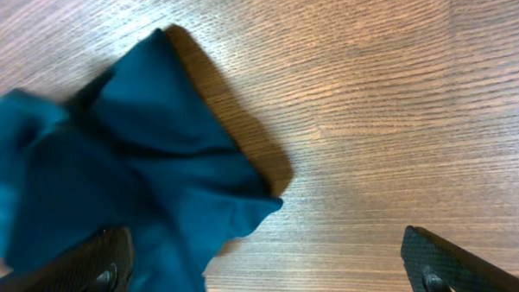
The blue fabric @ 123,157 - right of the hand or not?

no

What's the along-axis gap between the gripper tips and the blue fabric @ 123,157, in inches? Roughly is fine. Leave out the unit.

4

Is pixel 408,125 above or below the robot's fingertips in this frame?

above

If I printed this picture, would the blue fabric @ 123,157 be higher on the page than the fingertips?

yes

